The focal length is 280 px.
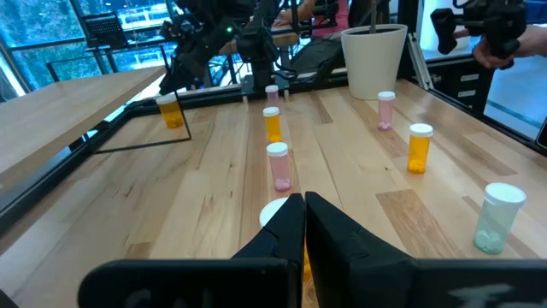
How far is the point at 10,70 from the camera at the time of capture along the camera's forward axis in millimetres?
3578

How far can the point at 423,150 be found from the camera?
346 mm

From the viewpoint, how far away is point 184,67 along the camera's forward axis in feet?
1.708

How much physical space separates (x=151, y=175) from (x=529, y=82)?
12.886 ft

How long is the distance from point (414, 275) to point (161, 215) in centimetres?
36.7

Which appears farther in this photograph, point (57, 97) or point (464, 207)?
point (57, 97)

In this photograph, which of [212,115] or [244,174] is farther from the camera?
[212,115]

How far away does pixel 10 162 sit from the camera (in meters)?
0.194

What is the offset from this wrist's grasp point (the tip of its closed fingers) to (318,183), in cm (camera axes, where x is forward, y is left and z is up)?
(26.4, -4.7, -1.7)

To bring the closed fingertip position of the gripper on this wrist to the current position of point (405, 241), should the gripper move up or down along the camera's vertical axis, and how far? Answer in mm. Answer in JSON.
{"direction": "down", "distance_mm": 65}

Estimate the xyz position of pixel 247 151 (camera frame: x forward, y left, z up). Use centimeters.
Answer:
(48.3, 5.0, 1.0)

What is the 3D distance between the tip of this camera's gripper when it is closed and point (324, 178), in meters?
0.280

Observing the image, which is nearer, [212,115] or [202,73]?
[202,73]

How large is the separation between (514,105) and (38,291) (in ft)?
11.050

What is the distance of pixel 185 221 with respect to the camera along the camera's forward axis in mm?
341

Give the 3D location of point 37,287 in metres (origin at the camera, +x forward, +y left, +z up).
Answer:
(0.282, 0.246, -0.134)

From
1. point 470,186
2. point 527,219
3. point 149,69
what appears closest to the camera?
point 527,219

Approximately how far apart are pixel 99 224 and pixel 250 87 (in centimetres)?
48.8

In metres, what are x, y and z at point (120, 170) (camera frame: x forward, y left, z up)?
(0.481, 0.272, -0.025)

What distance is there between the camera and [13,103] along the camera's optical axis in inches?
14.72

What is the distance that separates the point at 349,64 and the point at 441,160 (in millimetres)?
318

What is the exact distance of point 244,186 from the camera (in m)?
0.392

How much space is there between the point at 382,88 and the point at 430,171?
0.298 metres

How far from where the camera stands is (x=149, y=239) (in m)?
0.322

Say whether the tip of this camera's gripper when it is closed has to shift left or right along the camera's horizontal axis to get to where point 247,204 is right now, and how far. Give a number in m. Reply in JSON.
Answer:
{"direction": "left", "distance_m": 0.047}

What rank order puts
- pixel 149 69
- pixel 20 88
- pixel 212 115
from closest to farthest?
pixel 149 69, pixel 212 115, pixel 20 88

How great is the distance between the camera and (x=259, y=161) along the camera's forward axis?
0.447 m
